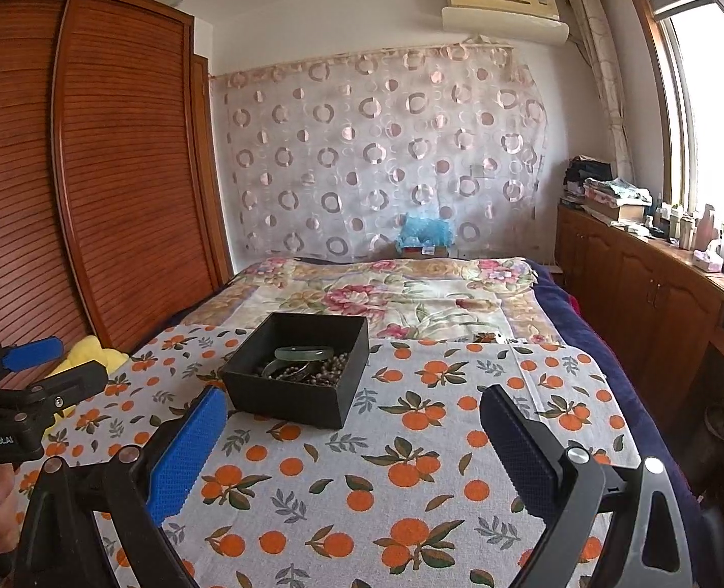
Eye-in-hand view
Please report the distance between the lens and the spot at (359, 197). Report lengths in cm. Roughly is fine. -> I'd estimate 209cm.
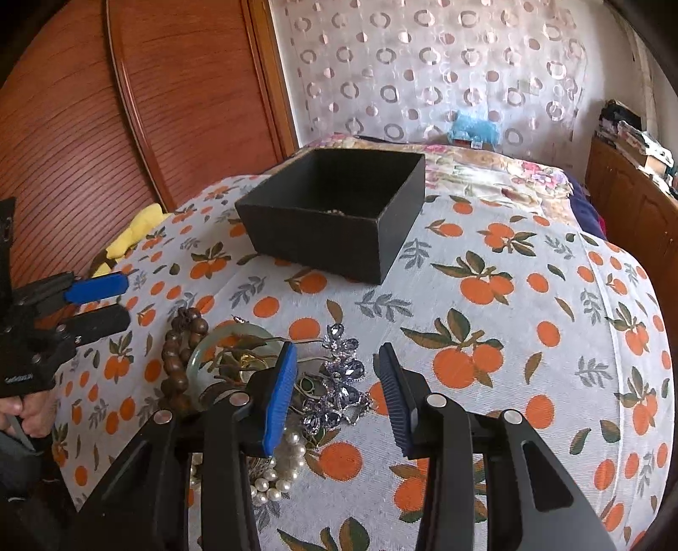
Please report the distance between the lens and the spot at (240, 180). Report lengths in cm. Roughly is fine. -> I'd estimate 40cm.
